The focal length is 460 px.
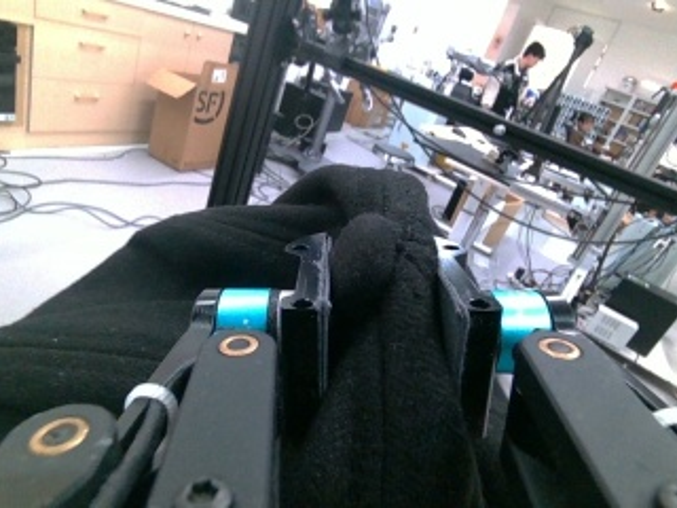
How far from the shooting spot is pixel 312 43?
1.034 meters

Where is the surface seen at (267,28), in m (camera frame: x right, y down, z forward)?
(-0.161, -0.509, 1.029)

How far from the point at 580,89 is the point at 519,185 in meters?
4.236

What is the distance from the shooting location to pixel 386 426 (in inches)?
3.08

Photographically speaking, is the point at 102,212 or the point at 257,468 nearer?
the point at 257,468

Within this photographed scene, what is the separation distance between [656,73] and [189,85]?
472.4 cm

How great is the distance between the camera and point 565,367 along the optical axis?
2.61 inches

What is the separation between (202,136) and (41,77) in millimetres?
860

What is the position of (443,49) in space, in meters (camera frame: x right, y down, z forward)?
(1.068, -2.090, 4.705)

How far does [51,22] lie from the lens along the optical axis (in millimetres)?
2132

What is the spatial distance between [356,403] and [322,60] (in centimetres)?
106.2

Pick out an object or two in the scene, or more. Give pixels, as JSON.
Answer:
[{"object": "cloth", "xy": [377, 263]}]

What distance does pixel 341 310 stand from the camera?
0.094 metres

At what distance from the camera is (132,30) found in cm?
248.3

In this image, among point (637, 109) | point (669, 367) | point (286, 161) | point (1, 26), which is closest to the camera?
point (1, 26)

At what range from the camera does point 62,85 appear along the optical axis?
7.585ft

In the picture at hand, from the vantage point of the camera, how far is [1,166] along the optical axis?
81.86 inches

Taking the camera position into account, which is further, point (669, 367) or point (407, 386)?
point (669, 367)
